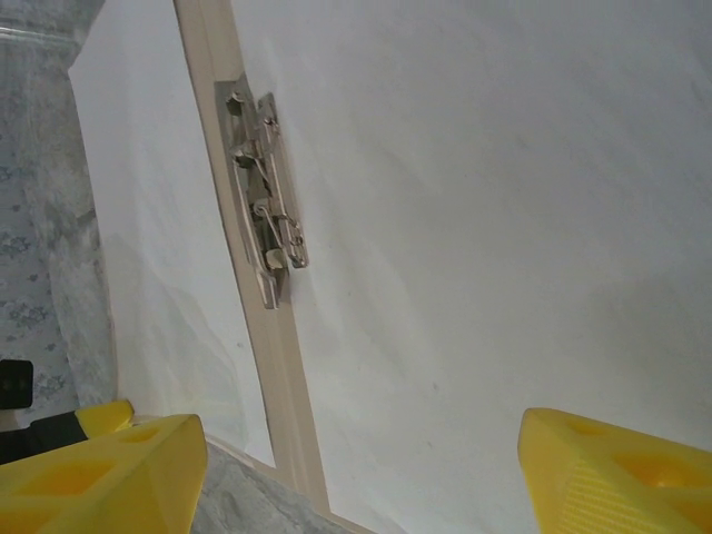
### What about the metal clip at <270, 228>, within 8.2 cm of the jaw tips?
Nope

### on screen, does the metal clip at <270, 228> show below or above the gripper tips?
Above

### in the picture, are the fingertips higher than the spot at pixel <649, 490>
Yep

